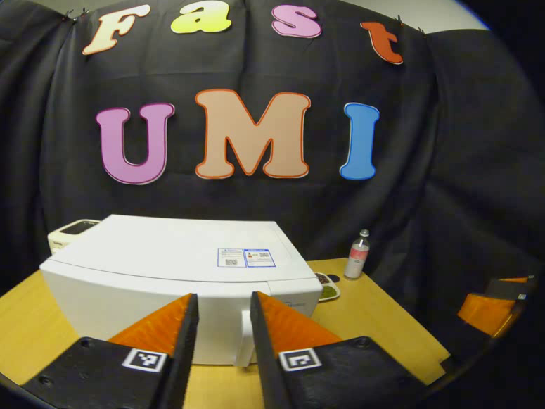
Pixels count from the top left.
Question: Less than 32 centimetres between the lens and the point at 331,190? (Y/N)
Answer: N

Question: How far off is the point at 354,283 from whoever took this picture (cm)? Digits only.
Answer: 63.8

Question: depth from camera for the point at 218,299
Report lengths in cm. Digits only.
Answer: 22.6

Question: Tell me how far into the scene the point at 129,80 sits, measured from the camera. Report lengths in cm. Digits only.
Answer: 55.1

